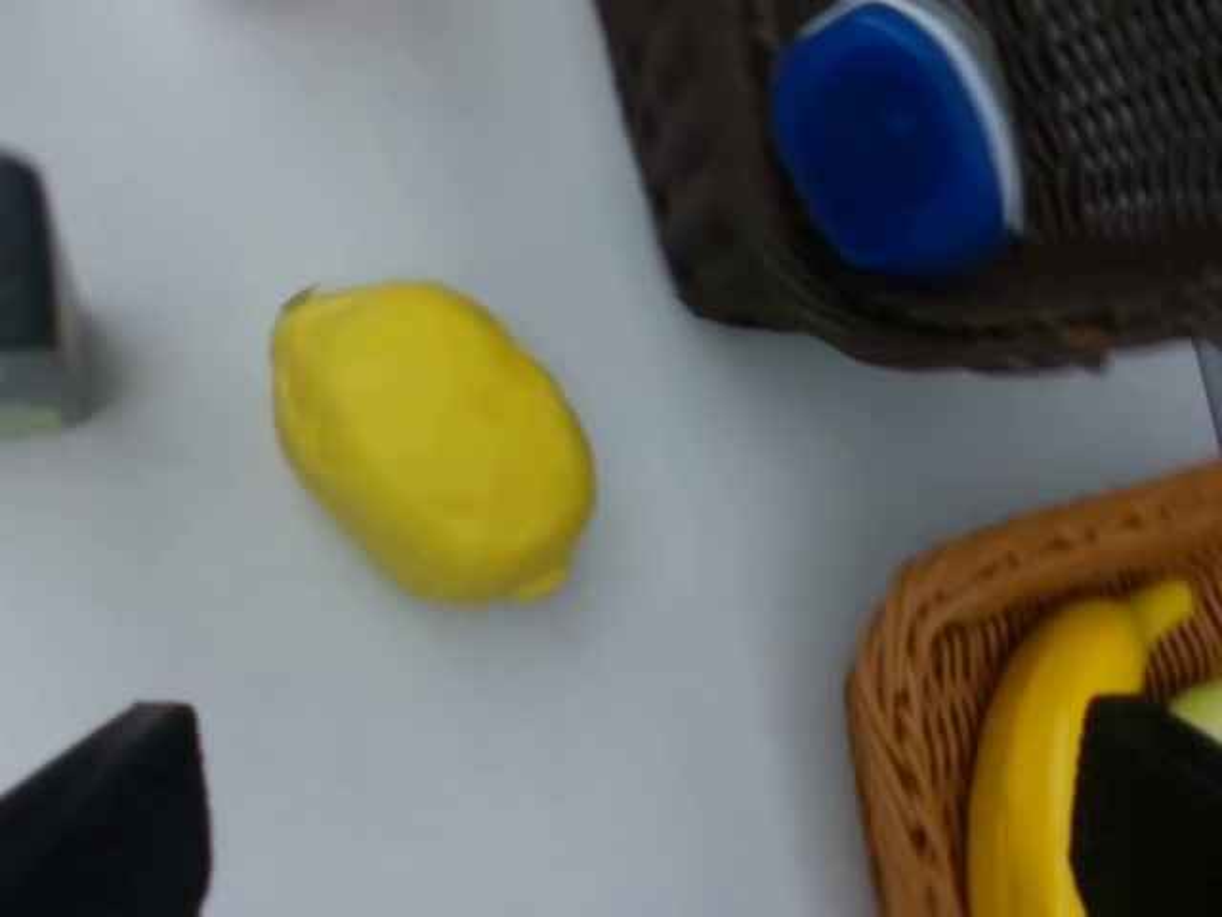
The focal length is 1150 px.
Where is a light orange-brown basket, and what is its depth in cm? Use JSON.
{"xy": [961, 606], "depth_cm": 29.4}
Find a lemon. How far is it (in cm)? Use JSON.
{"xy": [434, 438], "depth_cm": 24.8}
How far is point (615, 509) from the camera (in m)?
0.334
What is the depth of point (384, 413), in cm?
24.6
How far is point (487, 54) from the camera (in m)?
0.333
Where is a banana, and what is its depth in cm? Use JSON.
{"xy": [1093, 650], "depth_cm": 31.6}
